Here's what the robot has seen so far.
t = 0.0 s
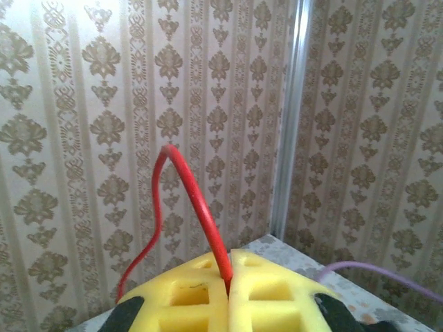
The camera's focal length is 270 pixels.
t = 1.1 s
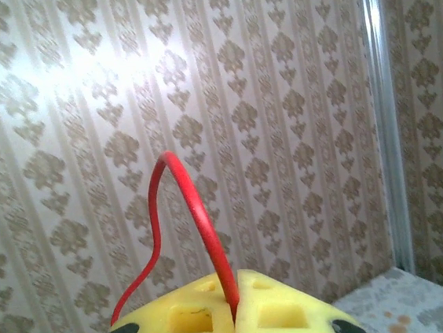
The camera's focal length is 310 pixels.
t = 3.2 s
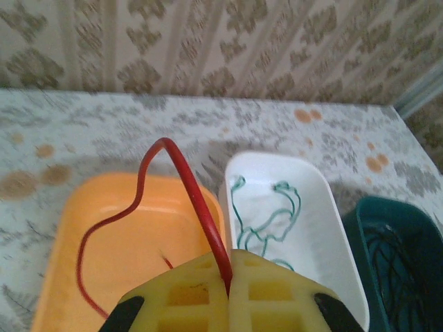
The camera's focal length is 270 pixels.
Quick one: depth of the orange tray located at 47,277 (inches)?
8.8 inches
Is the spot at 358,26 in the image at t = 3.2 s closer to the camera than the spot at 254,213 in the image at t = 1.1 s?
yep
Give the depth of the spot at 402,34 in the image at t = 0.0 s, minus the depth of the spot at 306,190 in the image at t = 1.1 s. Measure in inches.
-6.9 inches
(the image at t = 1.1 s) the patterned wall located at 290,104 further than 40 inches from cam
nope
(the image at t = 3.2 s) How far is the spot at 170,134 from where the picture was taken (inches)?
16.8 inches
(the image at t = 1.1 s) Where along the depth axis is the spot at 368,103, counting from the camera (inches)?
33.6 inches
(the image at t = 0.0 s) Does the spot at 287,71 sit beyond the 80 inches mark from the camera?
nope
